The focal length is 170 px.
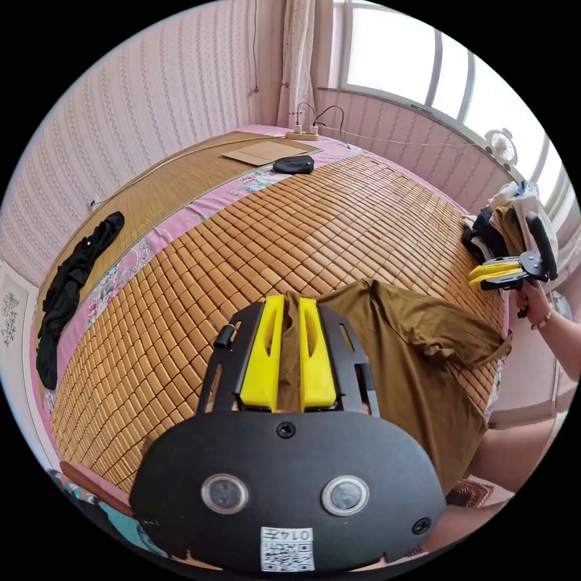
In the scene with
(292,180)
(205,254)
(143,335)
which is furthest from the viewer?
(292,180)

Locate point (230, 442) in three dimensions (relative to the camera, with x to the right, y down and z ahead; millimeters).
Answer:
(-20, 47, 41)

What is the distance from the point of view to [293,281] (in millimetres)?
328

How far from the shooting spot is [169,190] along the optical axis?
1.701ft

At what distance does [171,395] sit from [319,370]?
0.310m

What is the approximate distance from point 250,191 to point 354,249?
0.373 m

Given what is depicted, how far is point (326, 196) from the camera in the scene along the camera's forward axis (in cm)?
46.2

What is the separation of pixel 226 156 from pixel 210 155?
13.6cm

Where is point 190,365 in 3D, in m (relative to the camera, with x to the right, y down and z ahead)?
(-0.178, 0.120, 0.256)

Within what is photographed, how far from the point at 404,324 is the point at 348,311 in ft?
0.397

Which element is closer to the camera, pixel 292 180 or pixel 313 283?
pixel 313 283

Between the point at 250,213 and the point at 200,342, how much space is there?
34.0 centimetres

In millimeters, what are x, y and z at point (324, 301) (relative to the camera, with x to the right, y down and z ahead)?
(58, 8, 308)

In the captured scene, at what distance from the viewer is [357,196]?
473mm

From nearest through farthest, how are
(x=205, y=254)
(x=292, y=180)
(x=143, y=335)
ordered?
(x=143, y=335), (x=205, y=254), (x=292, y=180)

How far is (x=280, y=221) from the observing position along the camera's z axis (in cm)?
40.8

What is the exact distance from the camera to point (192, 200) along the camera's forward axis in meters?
0.467

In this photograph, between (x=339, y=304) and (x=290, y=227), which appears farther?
(x=290, y=227)

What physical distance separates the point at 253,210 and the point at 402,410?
56.3 cm

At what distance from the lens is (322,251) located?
364 millimetres

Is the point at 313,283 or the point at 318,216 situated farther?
the point at 318,216

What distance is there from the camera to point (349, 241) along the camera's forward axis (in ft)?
1.252

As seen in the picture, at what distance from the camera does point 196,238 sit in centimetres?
38.4
